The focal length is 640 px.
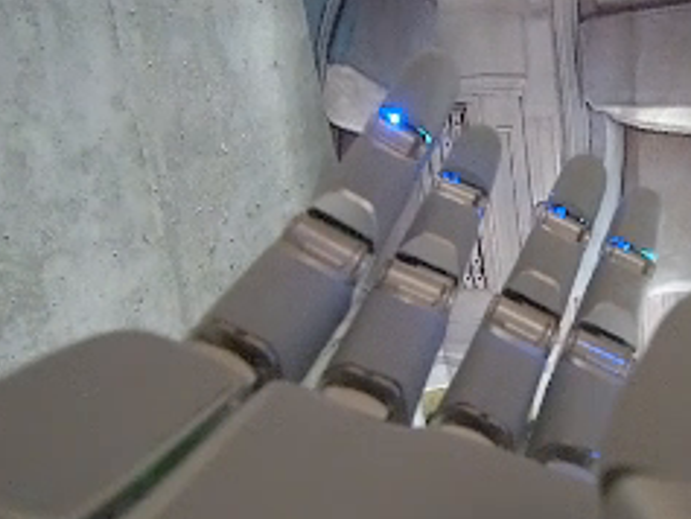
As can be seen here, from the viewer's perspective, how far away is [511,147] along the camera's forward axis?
0.616m

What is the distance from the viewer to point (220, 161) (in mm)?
650

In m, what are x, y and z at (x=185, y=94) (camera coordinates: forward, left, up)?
(0.610, 0.120, 0.126)

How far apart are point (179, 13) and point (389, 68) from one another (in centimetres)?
17.0

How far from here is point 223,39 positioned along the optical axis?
649mm

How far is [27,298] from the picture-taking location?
19.38 inches

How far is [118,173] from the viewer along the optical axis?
1.806 ft

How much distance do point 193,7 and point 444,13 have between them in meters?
0.210

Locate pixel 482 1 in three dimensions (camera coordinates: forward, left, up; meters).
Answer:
(0.592, -0.127, 0.221)

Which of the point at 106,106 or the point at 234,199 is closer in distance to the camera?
the point at 106,106

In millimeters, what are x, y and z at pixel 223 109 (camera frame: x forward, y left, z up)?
(654, 99, 125)

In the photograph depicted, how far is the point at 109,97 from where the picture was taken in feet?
1.774

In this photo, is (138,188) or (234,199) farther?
(234,199)

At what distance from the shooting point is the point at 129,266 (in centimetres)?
56.7

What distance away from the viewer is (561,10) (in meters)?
0.558

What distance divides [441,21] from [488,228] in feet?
0.620

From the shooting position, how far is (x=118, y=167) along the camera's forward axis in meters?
0.550

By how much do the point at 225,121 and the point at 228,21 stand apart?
82 millimetres

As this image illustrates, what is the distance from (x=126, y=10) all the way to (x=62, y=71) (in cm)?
7.6

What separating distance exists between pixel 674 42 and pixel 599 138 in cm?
10.6
